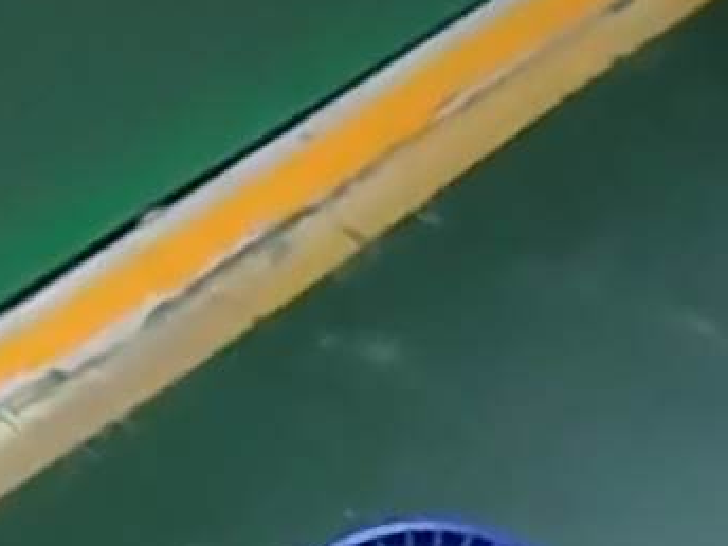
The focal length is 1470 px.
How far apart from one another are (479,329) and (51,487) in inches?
5.72

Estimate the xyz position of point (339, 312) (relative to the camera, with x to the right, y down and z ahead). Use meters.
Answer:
(-0.008, 0.013, 0.491)

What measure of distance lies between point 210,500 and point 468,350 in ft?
0.319

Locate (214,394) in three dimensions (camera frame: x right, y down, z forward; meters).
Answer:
(-0.048, 0.039, 0.476)

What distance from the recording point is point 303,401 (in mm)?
476

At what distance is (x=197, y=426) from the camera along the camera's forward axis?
469mm

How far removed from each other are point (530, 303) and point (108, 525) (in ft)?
0.508

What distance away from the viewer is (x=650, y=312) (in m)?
0.502

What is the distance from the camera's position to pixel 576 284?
50.0cm

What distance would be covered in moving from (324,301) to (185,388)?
0.055m

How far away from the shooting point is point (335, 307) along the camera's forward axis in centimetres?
49.2

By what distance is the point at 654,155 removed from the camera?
52.2 centimetres

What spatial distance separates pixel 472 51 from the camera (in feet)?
1.835

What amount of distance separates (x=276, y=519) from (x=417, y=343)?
7.5cm

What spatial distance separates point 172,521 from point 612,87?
0.724 ft

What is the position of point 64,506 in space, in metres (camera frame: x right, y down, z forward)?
(-0.090, 0.070, 0.450)

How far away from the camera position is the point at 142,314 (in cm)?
48.8

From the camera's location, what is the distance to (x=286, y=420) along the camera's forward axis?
472 mm
